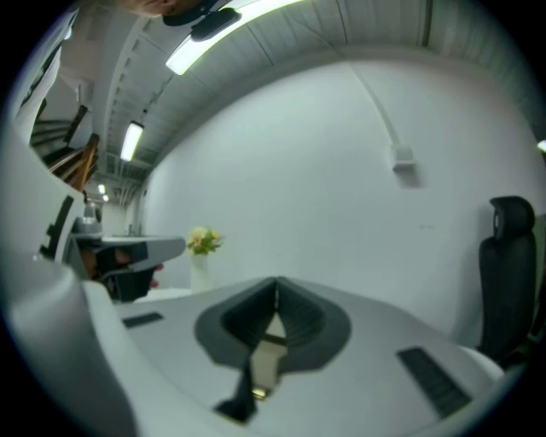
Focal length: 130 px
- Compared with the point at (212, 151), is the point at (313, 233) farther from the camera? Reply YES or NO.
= NO
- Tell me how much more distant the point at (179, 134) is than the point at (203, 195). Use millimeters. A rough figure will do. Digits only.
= 609
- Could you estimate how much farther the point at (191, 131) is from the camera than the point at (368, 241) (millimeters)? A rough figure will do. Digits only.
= 836
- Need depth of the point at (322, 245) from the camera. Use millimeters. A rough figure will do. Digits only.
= 465
